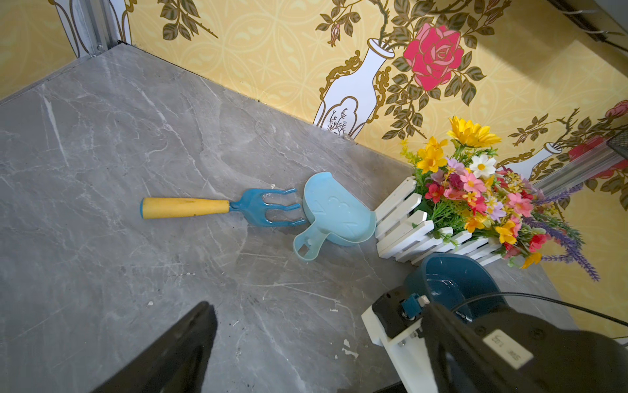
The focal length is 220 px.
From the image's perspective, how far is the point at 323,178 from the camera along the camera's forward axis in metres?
0.44

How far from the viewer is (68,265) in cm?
22.5

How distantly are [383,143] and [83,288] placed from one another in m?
0.62

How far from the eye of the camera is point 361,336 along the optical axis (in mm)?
300

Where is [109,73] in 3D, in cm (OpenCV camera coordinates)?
(-36.9, -19.6, 39.0)

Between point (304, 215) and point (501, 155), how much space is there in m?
0.62

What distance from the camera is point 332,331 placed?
0.29m

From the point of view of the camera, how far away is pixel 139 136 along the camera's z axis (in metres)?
0.34

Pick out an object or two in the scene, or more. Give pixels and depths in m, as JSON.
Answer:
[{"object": "dustpan", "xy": [336, 215], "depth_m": 0.408}, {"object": "garden fork", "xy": [221, 207], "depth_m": 0.309}, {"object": "small sticker", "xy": [508, 347], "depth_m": 0.115}, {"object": "flower planter", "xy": [424, 224], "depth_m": 0.309}]

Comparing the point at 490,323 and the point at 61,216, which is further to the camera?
the point at 61,216

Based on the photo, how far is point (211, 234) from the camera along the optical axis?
0.30 m

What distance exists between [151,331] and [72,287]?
8.8 centimetres

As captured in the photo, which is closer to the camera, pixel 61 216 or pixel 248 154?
pixel 61 216

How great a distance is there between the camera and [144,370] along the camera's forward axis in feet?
0.20

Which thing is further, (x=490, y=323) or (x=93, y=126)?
(x=93, y=126)

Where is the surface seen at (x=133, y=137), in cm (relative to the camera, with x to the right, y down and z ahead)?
(-28.1, -7.7, 33.8)

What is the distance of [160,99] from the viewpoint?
40.5 cm

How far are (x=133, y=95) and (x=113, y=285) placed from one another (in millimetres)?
313
